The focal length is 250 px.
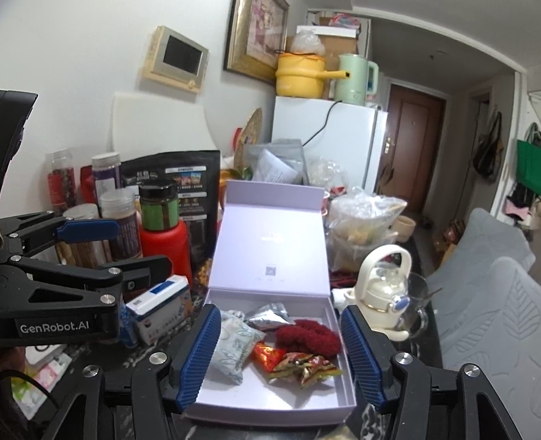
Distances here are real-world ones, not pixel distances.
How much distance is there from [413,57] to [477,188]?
1.470 m

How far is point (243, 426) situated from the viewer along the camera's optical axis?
0.240m

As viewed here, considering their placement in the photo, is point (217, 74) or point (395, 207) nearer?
point (395, 207)

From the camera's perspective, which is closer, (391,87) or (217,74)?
(217,74)

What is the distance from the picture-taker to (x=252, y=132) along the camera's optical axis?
2.606 ft

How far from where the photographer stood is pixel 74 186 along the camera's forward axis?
0.354 m

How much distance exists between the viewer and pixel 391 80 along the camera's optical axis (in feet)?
9.724

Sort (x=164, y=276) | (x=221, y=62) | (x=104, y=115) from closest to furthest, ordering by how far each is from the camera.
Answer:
(x=164, y=276) < (x=104, y=115) < (x=221, y=62)

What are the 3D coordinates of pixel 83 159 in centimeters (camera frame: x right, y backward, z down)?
(-39.1, -39.9, -13.6)

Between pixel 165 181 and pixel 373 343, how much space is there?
0.407 metres

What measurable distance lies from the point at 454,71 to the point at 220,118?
2554 millimetres

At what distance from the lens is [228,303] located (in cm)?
42.9

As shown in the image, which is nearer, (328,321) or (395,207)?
(328,321)

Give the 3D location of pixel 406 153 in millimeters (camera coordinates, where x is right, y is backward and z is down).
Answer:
(2073, -3319, -1070)

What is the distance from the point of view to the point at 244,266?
0.453 m

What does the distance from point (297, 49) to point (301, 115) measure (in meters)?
0.312

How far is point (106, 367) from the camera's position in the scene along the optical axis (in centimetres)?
28.1

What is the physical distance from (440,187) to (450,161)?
424 millimetres

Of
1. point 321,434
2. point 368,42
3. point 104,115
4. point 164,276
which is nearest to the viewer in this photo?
point 164,276

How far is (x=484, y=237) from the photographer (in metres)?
0.647

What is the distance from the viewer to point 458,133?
2.462m

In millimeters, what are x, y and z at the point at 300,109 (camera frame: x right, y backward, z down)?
(129, -1022, -493)

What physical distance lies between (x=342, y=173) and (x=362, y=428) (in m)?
0.750
